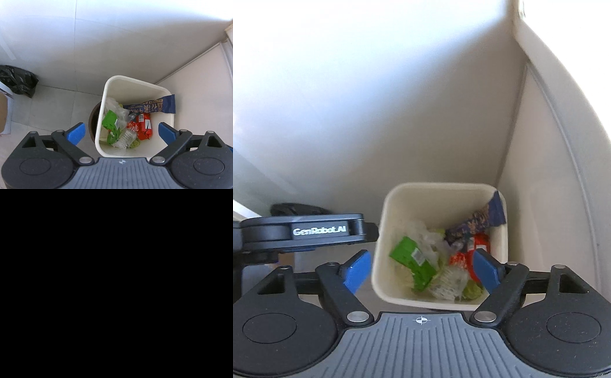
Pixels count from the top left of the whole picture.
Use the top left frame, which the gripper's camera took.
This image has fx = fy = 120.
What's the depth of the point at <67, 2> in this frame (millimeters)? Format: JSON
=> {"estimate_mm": 162}
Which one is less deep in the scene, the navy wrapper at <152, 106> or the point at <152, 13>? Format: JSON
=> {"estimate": "point at <152, 13>"}
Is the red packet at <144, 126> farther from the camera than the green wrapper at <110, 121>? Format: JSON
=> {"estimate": true}
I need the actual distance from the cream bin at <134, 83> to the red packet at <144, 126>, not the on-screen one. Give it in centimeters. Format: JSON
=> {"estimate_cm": 14.7}
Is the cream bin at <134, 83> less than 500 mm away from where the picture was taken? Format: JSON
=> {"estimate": true}
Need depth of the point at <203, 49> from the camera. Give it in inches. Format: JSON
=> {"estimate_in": 9.1}
